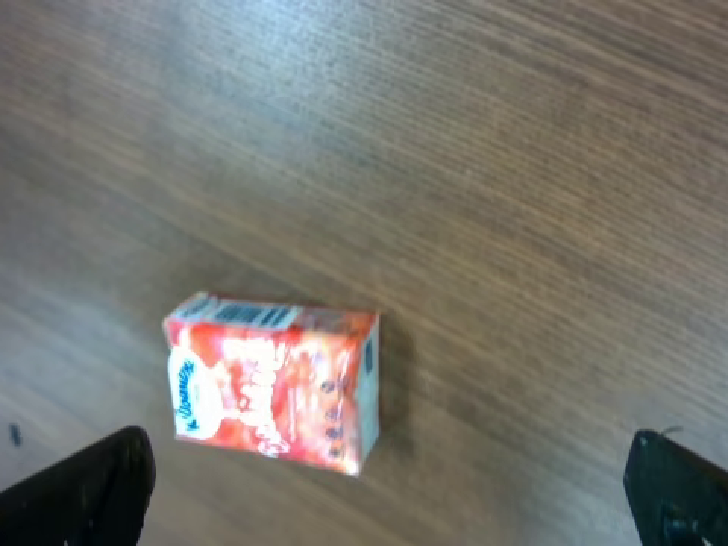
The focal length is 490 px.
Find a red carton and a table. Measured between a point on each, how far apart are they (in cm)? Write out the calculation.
Red carton: pixel (273, 378), depth: about 16.1 cm
Table: pixel (637, 181), depth: about 14.5 cm
Gap in the image plane: about 12.7 cm
Depth gap = 16.1 - 14.5 = 1.6 cm
Distance = sqrt(gap in the image plane^2 + depth gap^2) = sqrt(12.7^2 + 1.6^2) = 12.8 cm
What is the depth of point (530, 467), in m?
0.18
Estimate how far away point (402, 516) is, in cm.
20.1
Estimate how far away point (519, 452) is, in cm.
17.9
